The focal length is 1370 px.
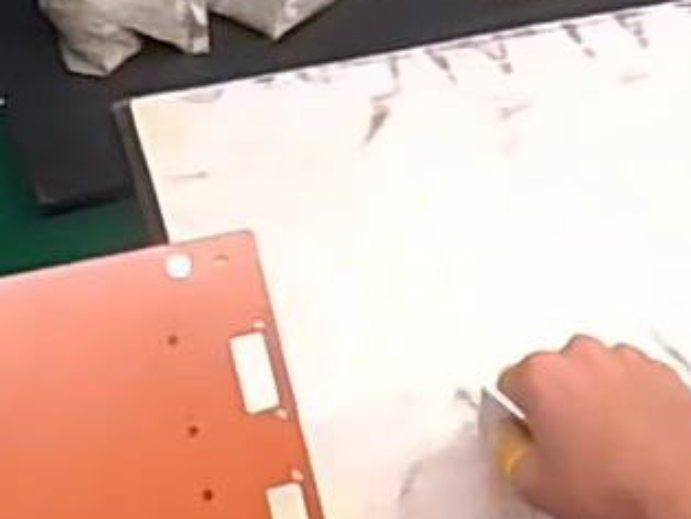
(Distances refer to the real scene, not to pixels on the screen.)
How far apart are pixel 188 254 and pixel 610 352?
0.181m

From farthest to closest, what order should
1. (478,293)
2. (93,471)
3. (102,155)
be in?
(102,155)
(478,293)
(93,471)

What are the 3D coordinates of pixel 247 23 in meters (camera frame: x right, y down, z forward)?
(-0.065, -0.157, 0.907)

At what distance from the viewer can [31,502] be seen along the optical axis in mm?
502

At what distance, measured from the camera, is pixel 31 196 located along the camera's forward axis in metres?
0.785

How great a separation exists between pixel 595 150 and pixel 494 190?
0.232 ft

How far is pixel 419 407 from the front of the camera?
669 millimetres

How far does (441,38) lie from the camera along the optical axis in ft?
2.909

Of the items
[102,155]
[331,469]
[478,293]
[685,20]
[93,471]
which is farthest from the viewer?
[685,20]

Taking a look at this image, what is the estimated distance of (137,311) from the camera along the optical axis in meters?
0.530

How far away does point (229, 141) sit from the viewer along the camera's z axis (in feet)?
2.671

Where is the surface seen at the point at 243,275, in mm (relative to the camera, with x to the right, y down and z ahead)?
(-40, 6, 541)

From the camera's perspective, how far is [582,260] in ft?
2.448

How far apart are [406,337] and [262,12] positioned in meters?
0.306

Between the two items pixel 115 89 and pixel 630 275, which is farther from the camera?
pixel 115 89

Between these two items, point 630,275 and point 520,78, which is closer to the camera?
point 630,275

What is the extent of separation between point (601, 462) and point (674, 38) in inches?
17.33

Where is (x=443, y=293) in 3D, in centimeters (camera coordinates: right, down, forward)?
(5.2, 1.8, 72.4)

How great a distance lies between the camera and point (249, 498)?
0.515 m

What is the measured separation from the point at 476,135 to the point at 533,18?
12.9 centimetres

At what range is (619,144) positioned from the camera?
811 millimetres

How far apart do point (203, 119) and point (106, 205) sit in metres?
0.088

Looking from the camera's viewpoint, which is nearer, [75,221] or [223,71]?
[75,221]
